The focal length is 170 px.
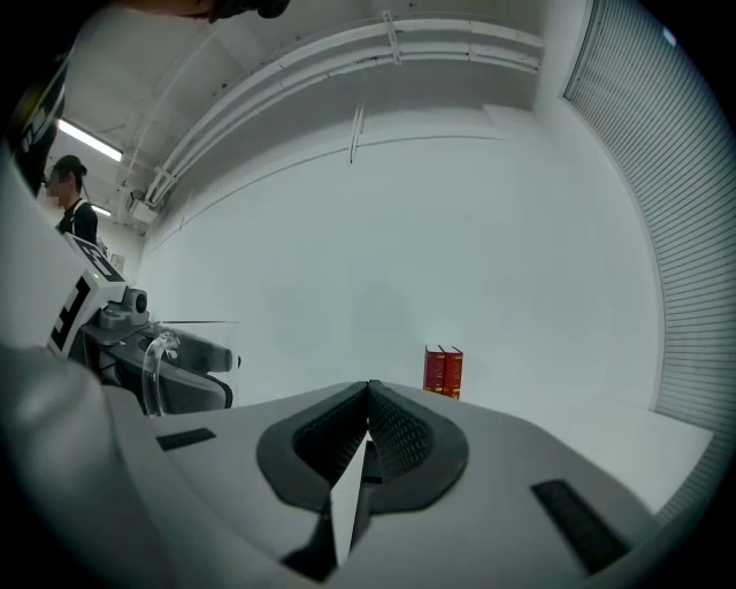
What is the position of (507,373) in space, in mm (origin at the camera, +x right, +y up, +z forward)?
(513, -288, 510)

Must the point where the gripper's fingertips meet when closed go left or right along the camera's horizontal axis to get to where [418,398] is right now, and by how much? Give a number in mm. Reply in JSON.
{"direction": "right", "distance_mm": 34}

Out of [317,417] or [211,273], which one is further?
[211,273]

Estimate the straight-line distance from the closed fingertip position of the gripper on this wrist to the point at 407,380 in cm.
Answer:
58.5

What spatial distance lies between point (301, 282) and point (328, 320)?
0.756 ft

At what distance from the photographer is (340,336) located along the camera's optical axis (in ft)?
2.292

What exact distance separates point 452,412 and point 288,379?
33.87 inches

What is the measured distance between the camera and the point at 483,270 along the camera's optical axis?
0.591m

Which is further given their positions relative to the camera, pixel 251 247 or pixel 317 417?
pixel 251 247

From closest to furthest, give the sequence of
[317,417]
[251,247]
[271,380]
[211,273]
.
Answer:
[317,417] → [271,380] → [251,247] → [211,273]

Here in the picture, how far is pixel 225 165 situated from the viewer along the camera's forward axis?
1408 millimetres

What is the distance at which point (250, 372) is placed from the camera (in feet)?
2.636

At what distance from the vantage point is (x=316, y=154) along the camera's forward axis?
94.0 cm

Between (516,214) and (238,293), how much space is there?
150.2 cm

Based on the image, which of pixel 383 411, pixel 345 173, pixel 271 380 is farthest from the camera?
pixel 345 173

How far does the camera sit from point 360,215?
30.21 inches

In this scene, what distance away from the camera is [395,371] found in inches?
24.51

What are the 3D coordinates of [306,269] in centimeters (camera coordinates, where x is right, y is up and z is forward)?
(-29.4, 12.1, 79.5)

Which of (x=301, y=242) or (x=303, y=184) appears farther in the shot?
(x=303, y=184)

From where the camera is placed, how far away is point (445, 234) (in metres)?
0.652

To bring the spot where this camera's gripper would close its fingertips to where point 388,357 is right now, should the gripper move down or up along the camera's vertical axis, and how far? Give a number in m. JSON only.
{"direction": "down", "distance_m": 0.183}

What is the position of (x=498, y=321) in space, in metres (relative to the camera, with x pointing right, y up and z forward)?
(0.477, -0.097, 0.550)

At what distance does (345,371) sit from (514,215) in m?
0.975

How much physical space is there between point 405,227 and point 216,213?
65.35 inches

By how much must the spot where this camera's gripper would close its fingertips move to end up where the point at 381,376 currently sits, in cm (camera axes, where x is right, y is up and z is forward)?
(5.6, -26.0, 52.4)

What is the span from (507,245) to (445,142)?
0.667m

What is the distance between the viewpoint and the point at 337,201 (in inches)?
32.14
